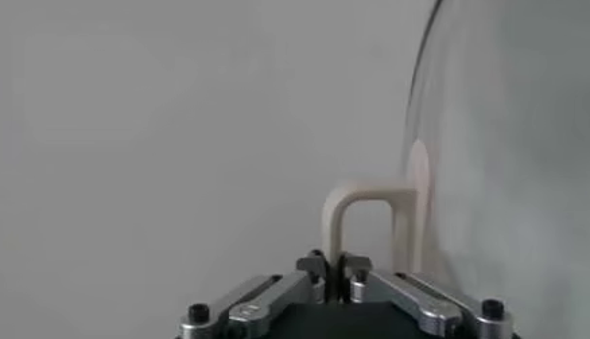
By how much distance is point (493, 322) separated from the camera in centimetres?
14.6

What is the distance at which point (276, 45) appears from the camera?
1.694ft

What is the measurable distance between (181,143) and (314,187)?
177 millimetres

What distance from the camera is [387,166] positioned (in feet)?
1.82

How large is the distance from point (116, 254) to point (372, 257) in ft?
1.13

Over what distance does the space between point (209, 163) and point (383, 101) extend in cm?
23.0

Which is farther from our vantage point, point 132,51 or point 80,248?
point 80,248

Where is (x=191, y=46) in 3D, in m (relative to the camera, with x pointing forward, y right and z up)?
(0.521, -0.121, 0.145)

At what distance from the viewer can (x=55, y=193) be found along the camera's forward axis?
22.96 inches

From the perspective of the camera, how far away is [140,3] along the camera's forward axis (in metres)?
0.51

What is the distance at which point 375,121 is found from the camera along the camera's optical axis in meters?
0.54

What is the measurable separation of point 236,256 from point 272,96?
0.22 meters

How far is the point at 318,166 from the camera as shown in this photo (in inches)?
22.02

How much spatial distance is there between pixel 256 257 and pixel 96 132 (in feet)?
0.85

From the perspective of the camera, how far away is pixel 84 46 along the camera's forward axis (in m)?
0.53

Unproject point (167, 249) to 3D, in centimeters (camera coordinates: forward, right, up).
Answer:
(60.3, -17.1, -10.7)

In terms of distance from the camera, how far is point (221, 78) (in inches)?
20.89

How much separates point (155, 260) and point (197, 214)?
0.09 m

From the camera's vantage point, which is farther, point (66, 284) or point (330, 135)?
point (66, 284)

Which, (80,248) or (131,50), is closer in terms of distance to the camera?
(131,50)

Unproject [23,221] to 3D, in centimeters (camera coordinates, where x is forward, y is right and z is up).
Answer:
(59.7, -36.1, -6.9)
